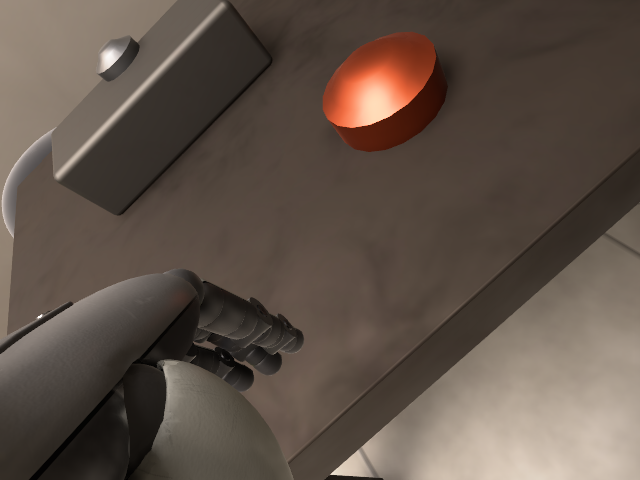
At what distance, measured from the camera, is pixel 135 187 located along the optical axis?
0.45 metres

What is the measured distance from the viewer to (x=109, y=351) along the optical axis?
69 millimetres

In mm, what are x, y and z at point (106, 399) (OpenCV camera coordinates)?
(-32, 24, 62)

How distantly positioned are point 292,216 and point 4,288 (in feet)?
5.38

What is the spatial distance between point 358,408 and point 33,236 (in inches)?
21.93

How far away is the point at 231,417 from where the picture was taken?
0.07 meters

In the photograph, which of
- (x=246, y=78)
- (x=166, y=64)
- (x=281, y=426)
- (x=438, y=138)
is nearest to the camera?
(x=281, y=426)

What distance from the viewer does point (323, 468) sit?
259 millimetres

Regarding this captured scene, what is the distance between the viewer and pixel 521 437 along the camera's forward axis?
661mm

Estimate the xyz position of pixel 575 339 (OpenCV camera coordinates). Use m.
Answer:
(0.428, 0.167, 0.685)

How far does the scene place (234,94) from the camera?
0.44 metres

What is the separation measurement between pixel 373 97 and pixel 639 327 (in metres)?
0.64

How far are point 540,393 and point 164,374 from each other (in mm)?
752

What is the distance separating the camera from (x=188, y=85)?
0.41 meters

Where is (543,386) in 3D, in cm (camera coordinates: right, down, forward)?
(37.0, 24.3, 67.7)

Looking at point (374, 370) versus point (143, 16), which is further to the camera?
point (143, 16)

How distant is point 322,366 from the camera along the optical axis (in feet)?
0.80

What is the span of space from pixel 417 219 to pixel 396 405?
117mm

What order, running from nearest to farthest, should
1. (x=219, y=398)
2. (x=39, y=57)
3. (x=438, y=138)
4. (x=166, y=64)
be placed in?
(x=219, y=398) < (x=438, y=138) < (x=166, y=64) < (x=39, y=57)

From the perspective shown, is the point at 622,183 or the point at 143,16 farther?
the point at 143,16

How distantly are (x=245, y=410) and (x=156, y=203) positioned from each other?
0.40 metres

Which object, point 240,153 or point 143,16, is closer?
point 240,153

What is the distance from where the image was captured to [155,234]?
1.348 feet
